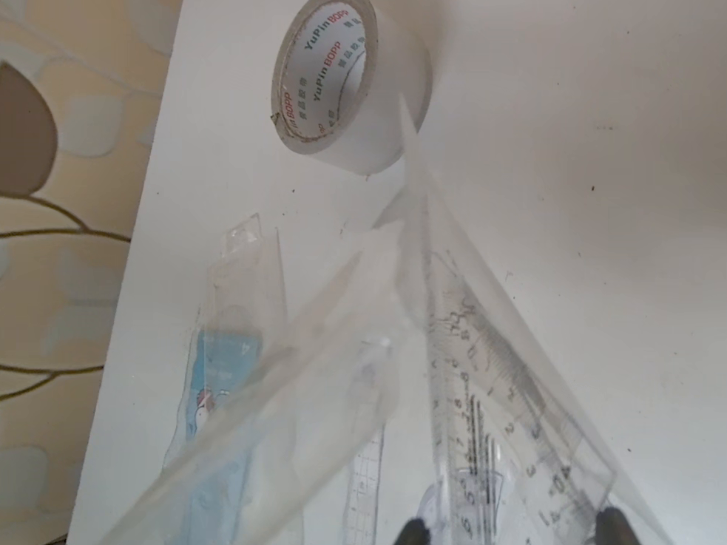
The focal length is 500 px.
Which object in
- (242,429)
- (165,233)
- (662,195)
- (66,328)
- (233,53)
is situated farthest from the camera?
(66,328)

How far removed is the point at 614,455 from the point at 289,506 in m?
0.237

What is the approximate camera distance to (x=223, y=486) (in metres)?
0.420

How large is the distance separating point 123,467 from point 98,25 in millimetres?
411

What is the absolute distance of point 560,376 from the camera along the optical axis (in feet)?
0.749

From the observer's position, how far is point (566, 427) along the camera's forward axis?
0.732 feet

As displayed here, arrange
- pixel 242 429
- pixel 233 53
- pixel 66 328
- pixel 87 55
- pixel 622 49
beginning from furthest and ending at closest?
pixel 66 328 > pixel 87 55 > pixel 233 53 > pixel 242 429 > pixel 622 49

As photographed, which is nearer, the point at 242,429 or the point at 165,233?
the point at 242,429

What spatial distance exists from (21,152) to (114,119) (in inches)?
3.33

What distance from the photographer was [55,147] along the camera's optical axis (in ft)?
1.962

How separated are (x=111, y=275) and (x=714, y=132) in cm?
63.0

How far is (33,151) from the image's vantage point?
0.588m

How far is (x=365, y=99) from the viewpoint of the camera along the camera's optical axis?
0.283 meters

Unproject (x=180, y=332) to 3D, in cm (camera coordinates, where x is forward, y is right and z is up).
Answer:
(50.0, -15.1, -4.9)

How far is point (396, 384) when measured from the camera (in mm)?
307

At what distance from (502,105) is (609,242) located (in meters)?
0.100

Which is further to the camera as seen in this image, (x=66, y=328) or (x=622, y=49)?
(x=66, y=328)

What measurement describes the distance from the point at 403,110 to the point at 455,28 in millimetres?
59

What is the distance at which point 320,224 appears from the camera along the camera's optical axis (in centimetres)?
37.6

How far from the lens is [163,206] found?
55.2cm

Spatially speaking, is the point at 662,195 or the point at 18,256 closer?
the point at 662,195

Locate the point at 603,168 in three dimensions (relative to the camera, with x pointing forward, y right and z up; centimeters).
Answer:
(22.2, 11.7, 4.8)

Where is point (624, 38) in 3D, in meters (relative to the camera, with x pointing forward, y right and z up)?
(0.219, 0.128, 0.108)
